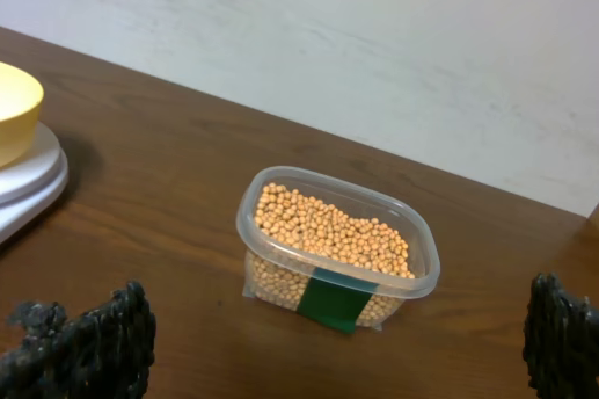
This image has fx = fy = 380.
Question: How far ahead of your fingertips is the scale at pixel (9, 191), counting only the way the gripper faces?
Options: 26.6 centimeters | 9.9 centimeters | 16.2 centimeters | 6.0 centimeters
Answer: 16.2 centimeters

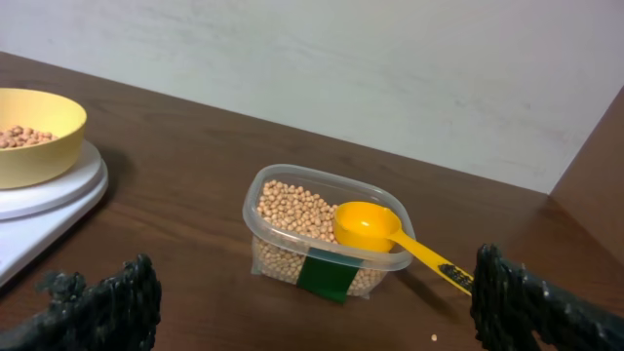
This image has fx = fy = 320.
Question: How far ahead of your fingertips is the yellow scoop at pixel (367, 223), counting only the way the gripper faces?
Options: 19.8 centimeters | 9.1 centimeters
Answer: 19.8 centimeters

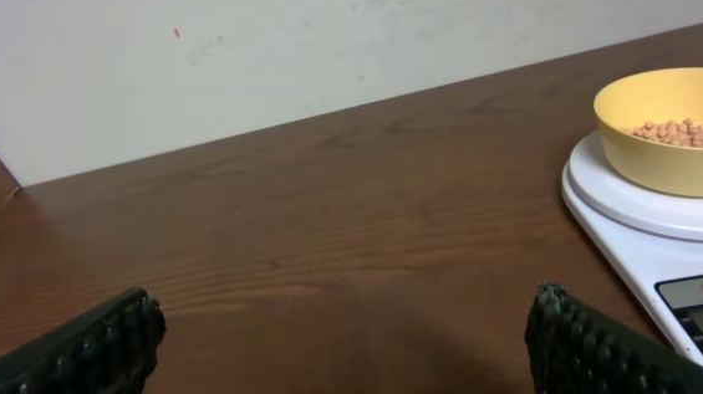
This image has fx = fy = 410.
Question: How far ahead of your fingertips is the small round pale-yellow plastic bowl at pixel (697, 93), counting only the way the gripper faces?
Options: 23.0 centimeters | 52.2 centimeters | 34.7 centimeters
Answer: 23.0 centimeters

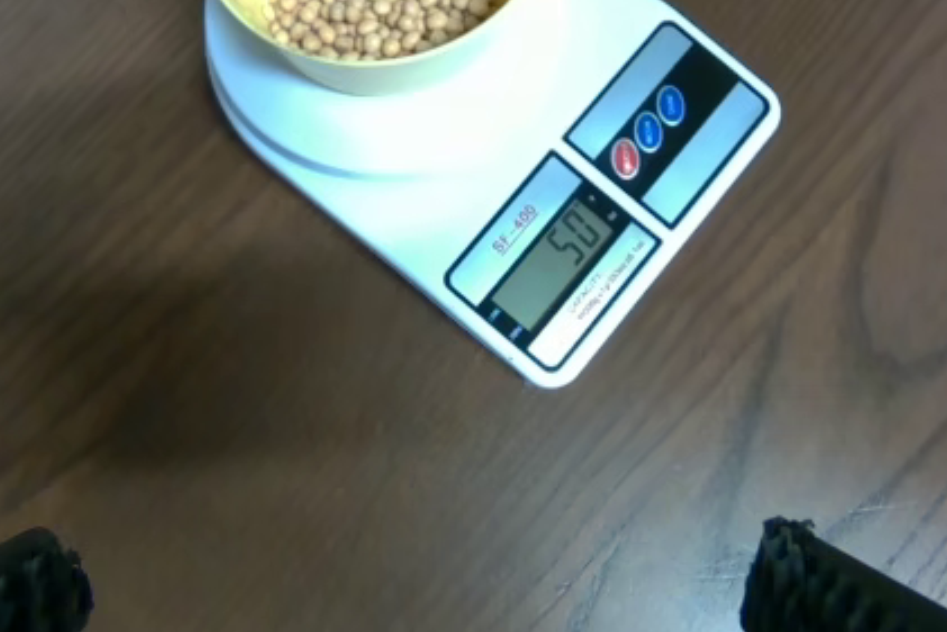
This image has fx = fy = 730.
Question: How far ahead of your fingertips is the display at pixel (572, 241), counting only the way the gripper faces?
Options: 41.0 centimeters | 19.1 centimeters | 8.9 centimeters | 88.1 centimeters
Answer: 19.1 centimeters

